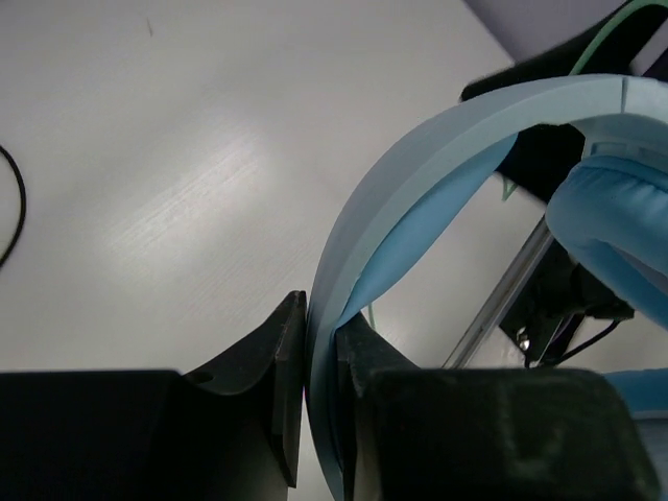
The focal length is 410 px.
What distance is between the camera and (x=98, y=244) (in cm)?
37.6

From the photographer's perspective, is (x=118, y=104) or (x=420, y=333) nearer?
(x=118, y=104)

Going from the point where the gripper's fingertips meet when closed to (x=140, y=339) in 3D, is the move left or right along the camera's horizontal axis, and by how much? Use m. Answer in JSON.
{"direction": "left", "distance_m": 0.175}

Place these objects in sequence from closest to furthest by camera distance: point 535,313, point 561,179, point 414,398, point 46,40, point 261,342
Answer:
point 414,398
point 261,342
point 561,179
point 46,40
point 535,313

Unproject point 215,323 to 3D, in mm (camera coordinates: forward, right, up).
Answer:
(401, -119, -66)

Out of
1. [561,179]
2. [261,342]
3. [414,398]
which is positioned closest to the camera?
[414,398]

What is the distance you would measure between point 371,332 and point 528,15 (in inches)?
27.71

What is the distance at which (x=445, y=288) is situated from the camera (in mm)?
514

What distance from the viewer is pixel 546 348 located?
1.799ft

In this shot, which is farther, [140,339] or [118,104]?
[118,104]

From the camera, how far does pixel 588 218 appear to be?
0.478 ft

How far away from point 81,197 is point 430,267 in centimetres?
38.6

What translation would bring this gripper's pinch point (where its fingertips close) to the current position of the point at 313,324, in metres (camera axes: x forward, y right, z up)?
(-0.037, -0.001, -0.002)

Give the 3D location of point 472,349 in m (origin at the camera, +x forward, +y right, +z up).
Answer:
(0.507, 0.168, -0.115)

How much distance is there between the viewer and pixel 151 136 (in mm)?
416

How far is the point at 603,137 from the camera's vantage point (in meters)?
0.13

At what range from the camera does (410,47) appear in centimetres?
58.2

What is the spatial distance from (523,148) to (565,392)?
0.21m

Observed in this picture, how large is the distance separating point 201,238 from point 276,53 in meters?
0.25

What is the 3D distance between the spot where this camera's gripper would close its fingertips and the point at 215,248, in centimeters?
29.3

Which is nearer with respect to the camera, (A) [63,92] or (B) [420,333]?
(A) [63,92]

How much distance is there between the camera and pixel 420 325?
0.49m

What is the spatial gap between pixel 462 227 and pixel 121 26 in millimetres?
461

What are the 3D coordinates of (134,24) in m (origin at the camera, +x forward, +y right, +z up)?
(0.434, -0.218, 0.249)

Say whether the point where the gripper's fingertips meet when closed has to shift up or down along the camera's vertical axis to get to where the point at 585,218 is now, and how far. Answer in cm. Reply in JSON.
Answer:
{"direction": "up", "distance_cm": 3.0}

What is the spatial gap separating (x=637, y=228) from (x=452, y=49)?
575 mm

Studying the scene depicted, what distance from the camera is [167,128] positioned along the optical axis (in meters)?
0.42
